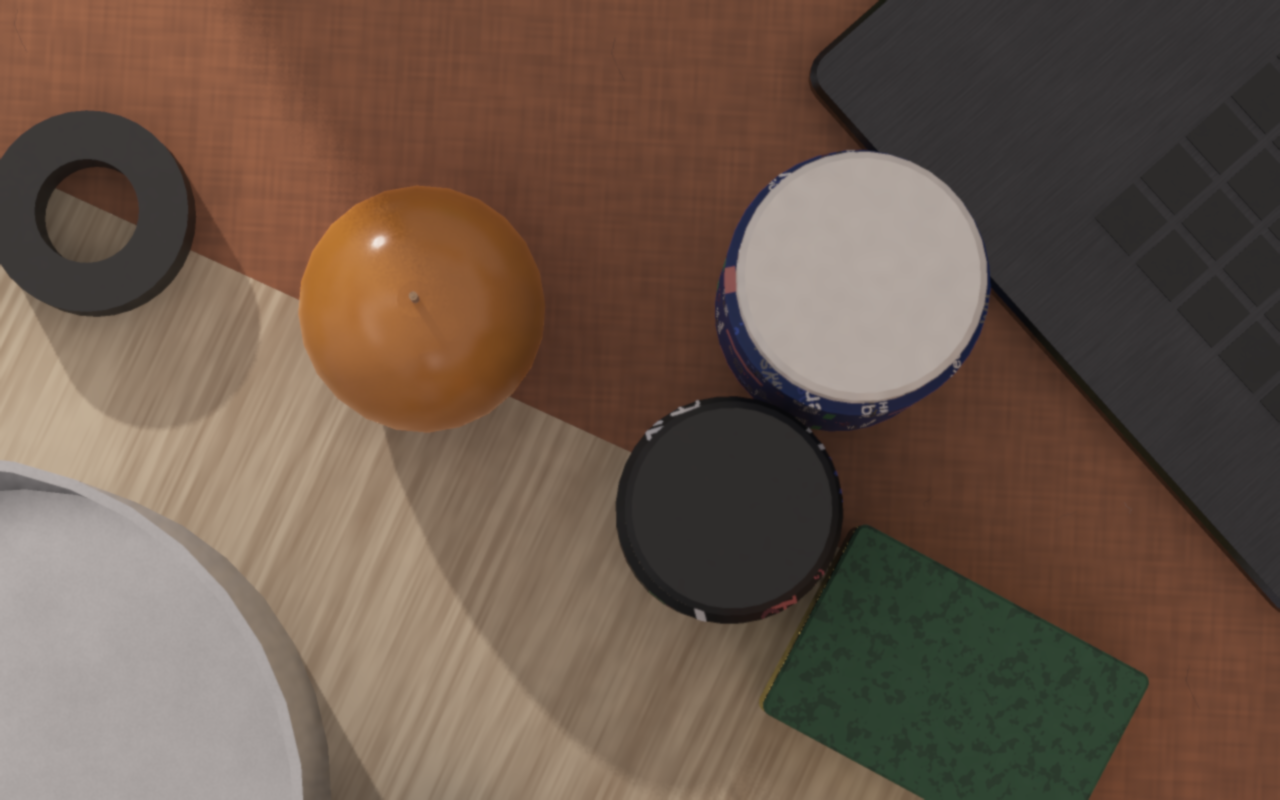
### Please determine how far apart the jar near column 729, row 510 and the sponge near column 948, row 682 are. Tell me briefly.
10.5cm or so.

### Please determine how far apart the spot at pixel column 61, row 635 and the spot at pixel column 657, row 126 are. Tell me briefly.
24.3cm or so.

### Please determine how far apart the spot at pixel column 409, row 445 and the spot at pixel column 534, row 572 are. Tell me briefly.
5.5cm or so.

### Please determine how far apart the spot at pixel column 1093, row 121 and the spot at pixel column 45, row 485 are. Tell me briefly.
33.8cm or so.

